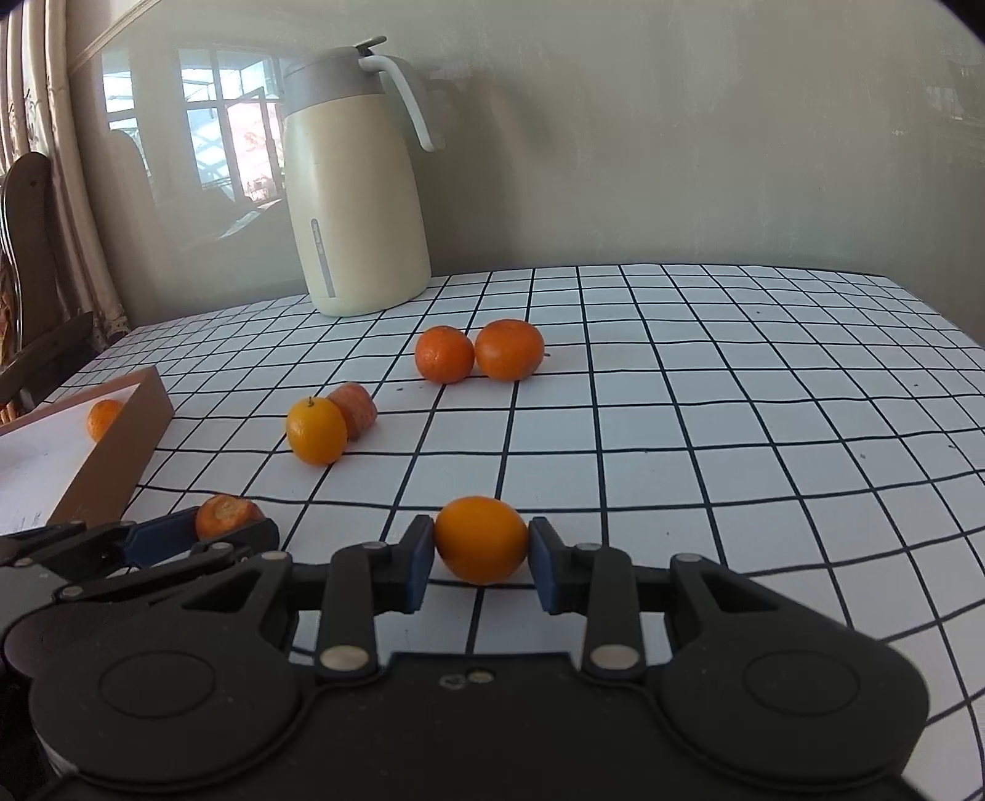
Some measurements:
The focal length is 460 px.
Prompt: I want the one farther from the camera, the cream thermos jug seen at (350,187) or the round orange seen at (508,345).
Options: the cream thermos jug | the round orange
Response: the cream thermos jug

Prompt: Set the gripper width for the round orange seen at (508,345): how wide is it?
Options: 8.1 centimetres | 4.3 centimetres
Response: 4.3 centimetres

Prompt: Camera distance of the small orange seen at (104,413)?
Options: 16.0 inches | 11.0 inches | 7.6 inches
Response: 11.0 inches

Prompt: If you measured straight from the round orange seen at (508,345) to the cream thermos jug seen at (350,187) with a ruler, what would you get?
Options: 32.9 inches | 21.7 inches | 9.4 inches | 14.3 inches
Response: 9.4 inches

